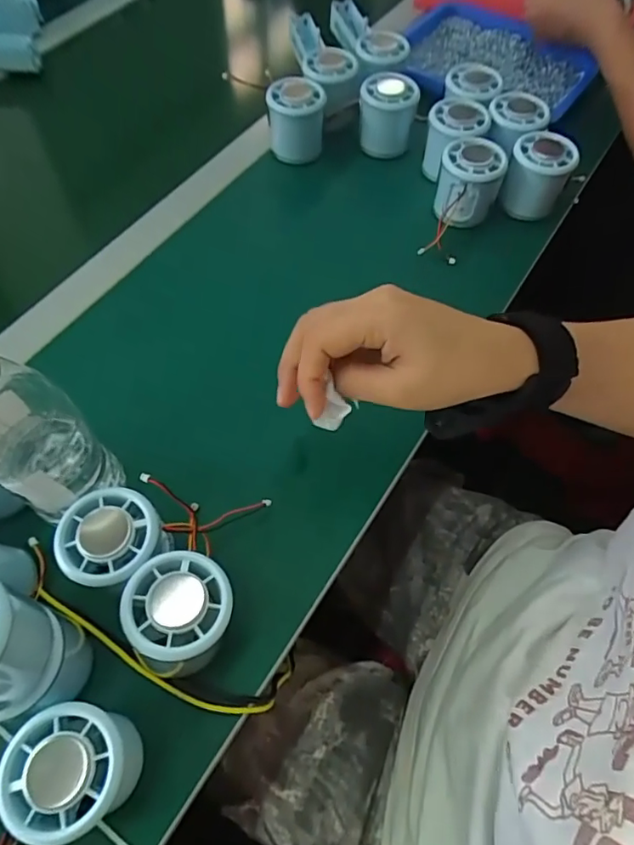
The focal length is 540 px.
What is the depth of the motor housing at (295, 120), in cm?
55.2
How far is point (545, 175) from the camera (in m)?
0.48
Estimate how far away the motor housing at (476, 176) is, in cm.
50.0
